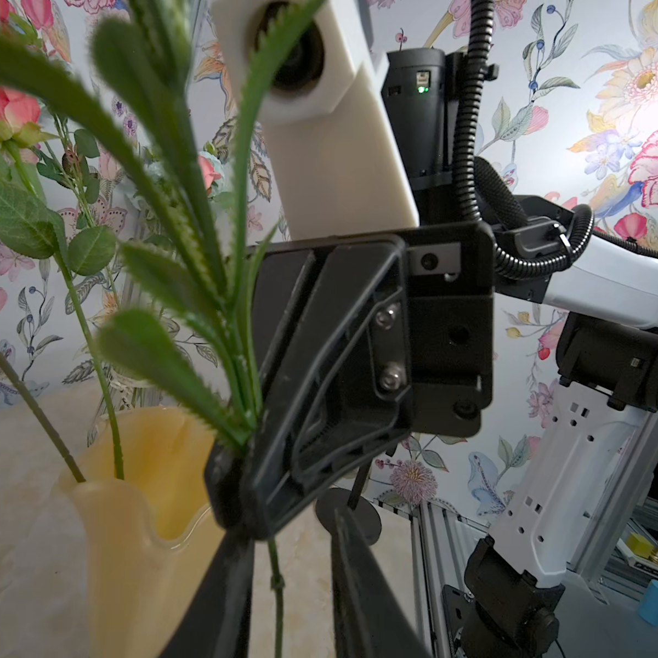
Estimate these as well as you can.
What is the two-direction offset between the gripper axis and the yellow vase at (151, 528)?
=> left: 81 mm and down: 104 mm
